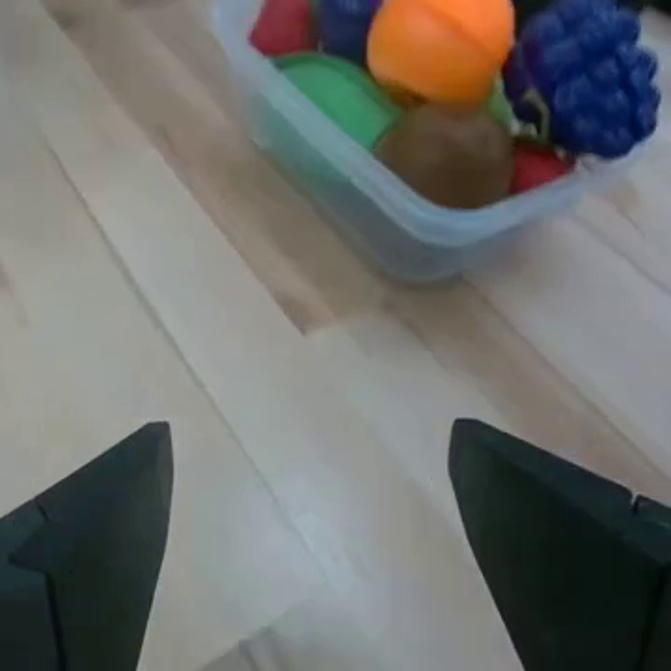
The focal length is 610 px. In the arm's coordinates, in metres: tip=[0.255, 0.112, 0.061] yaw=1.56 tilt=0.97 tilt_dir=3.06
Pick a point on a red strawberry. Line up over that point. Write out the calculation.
Red strawberry: pixel (297, 34)
Where the gripper would land: (262, 568)
Gap right in the image ~ 0.011 m
Gap up in the image ~ 0.221 m
Image right, in the arm's axes = (cos(yaw), sin(yaw)) = (cos(1.56), sin(1.56)) = (0.011, 1.000)
Image up, in the arm's axes = (-sin(yaw), cos(yaw)) = (-1.000, 0.011)
Move = gap right * image right + gap up * image up = 0.011 * (0.011, 1.000) + 0.221 * (-1.000, 0.011) = (-0.221, 0.013) m
Target = tip + move = (0.255, 0.112) + (-0.221, 0.013) = (0.034, 0.125) m
Distance to move = sqrt((-0.221)**2 + 0.013**2) = 0.221 m
Lined up before the move (within 0.02 m)? 0.221 >= 0.02, so no
